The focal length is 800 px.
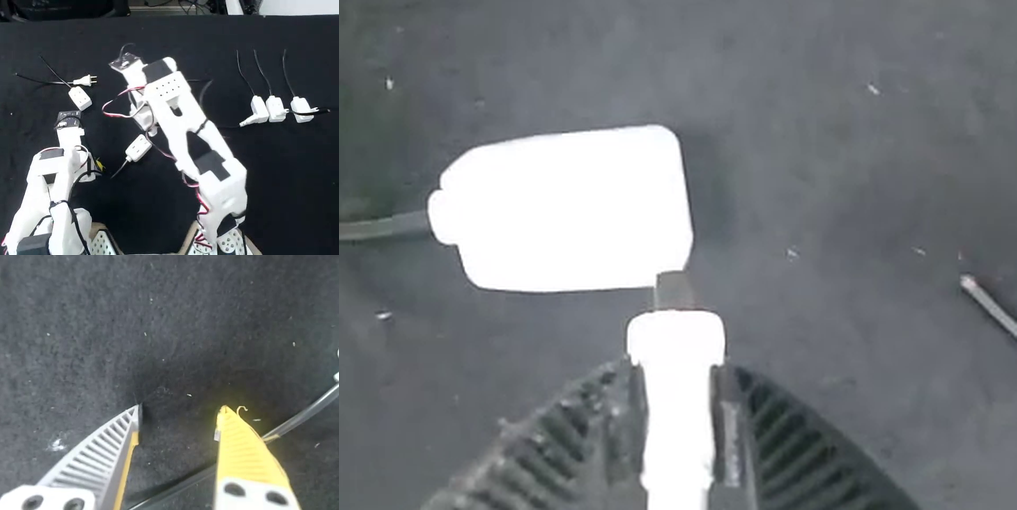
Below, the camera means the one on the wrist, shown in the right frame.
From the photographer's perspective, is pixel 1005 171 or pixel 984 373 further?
pixel 984 373

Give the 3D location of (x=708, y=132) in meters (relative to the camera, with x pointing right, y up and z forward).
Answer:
(0.007, 0.027, 0.176)

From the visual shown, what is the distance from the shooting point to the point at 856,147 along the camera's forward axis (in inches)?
6.84

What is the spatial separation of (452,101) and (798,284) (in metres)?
0.088

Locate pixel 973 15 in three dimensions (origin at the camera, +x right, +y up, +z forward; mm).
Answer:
(59, 48, 159)

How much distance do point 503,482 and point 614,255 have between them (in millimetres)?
82

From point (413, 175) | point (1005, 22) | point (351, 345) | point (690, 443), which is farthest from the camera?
point (351, 345)

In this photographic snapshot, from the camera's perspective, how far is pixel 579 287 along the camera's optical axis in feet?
0.602

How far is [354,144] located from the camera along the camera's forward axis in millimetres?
186

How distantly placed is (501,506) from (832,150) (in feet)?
0.361

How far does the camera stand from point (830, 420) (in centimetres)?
20.6

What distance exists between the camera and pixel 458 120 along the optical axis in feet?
0.591

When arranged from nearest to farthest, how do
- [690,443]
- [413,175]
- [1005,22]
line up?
[690,443] < [1005,22] < [413,175]

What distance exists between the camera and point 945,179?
0.175 meters

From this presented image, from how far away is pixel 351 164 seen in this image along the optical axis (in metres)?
0.188

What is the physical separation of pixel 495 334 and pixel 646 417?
0.092 meters

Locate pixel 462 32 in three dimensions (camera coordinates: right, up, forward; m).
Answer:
(-0.045, 0.046, 0.171)

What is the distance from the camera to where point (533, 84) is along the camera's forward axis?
0.175 meters

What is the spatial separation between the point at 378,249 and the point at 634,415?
104mm

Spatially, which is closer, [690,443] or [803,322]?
[690,443]

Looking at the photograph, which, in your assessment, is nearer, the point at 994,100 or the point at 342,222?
the point at 994,100

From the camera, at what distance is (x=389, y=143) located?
0.184 metres

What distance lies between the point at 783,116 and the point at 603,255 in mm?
49
